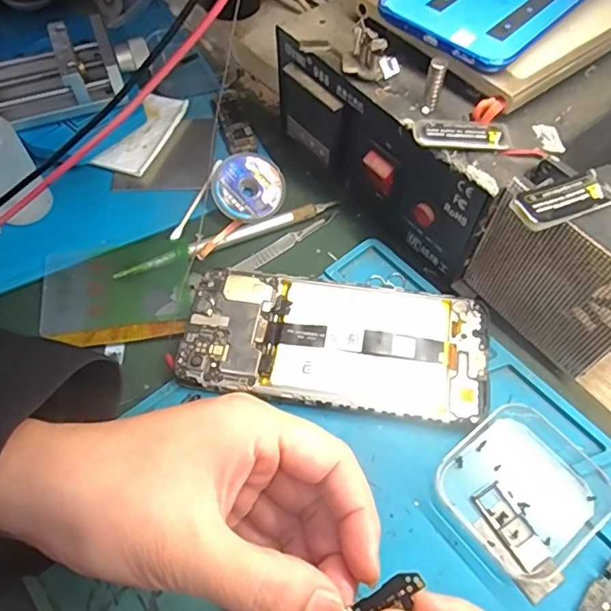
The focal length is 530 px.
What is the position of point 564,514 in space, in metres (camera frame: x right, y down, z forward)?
(0.118, 0.095, 0.241)

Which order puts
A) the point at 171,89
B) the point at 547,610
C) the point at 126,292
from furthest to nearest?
1. the point at 171,89
2. the point at 126,292
3. the point at 547,610

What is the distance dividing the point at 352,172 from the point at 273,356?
4.91 inches

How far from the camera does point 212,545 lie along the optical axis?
0.565 feet

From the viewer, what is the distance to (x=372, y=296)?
0.974 ft

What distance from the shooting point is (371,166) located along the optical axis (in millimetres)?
290

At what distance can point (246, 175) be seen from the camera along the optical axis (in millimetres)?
342

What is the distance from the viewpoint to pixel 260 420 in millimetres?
195

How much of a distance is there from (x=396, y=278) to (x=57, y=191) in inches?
9.05

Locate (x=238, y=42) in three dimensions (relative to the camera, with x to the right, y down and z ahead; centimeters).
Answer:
(-5.2, -20.5, 41.2)

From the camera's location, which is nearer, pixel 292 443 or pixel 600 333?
pixel 292 443

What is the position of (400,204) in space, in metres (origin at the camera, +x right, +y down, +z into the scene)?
(0.054, -0.058, 0.305)

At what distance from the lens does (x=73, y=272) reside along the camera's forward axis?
1.050ft

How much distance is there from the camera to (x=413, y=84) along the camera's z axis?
0.905ft

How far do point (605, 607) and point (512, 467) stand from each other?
64 mm

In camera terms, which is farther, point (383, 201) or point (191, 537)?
point (383, 201)

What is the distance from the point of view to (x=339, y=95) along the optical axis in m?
0.288

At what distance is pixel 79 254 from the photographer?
0.325 metres

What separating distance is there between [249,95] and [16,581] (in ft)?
1.137

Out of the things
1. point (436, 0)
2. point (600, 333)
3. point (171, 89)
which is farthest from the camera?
point (171, 89)

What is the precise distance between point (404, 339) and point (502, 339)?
0.056m

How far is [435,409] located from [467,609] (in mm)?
103
